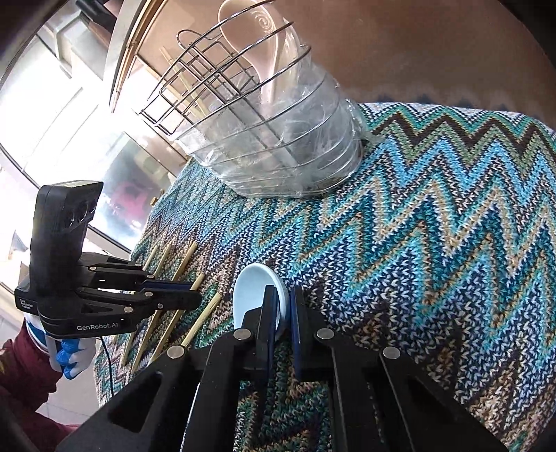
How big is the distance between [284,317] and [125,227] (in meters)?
2.228

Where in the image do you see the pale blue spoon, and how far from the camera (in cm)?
(255, 292), 12.9 cm

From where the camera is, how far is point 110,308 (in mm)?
105

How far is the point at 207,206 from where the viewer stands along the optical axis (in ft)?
0.782

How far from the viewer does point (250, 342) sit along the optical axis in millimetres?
77

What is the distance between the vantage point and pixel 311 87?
92 millimetres

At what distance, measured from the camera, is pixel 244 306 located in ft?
0.426

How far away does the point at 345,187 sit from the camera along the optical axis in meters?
0.144

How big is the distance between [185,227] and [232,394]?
0.226 m

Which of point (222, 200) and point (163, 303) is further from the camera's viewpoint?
point (222, 200)

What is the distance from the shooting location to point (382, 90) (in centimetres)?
16.2

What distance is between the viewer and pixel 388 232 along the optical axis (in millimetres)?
111

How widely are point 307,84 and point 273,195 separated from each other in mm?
98

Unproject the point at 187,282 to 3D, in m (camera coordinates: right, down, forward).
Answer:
(-0.089, 0.042, 0.182)

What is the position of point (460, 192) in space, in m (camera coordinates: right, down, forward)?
(0.103, -0.026, 0.091)

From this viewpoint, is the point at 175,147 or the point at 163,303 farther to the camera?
the point at 175,147

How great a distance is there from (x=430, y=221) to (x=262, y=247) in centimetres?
11.6

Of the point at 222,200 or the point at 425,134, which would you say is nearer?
the point at 425,134
